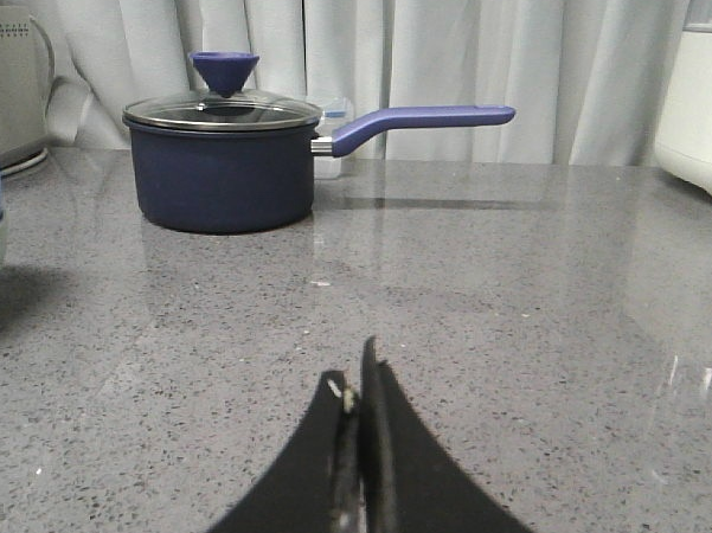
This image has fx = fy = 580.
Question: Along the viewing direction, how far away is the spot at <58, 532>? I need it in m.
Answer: It's 0.202 m away.

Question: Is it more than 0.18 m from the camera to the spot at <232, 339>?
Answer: yep

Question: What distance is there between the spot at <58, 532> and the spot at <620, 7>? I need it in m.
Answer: My estimate is 0.713 m.

